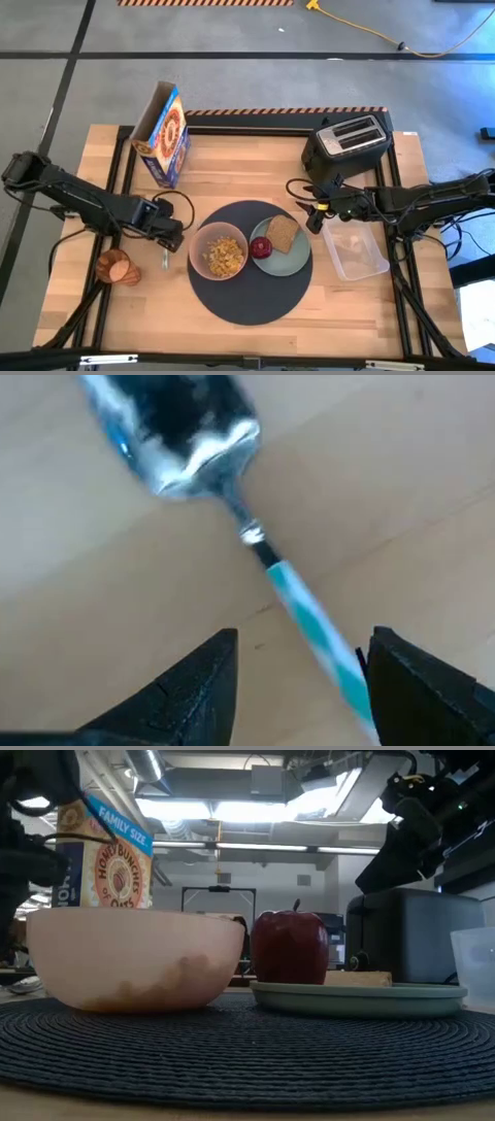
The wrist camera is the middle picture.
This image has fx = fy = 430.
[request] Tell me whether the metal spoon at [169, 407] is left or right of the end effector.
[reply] Left
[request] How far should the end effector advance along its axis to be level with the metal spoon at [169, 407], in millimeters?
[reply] About 33 mm
